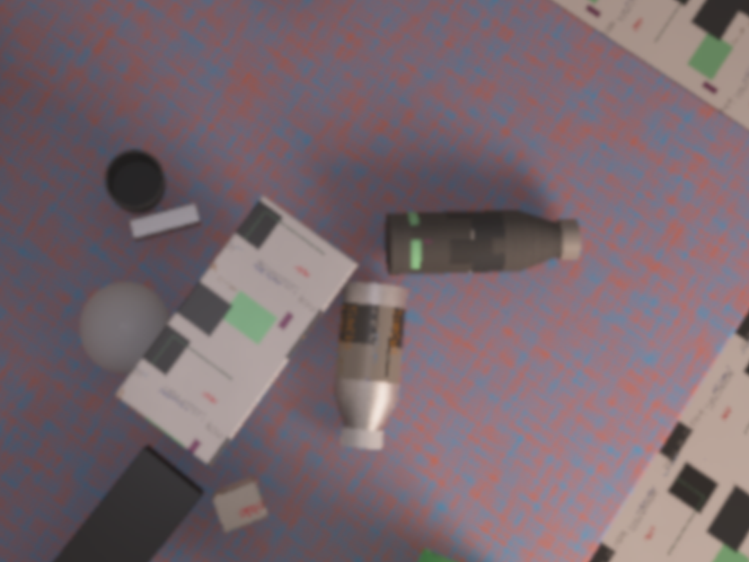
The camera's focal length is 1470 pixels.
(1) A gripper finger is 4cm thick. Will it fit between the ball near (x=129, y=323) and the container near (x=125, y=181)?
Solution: Yes.
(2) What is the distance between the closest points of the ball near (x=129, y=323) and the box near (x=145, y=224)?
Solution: 3cm.
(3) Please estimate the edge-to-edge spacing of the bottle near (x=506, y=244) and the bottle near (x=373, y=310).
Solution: 1cm.
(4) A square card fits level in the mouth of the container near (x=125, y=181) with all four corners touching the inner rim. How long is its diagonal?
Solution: 4cm.
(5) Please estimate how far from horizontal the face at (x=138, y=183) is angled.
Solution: 0°.
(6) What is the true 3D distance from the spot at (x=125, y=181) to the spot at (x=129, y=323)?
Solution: 13cm.
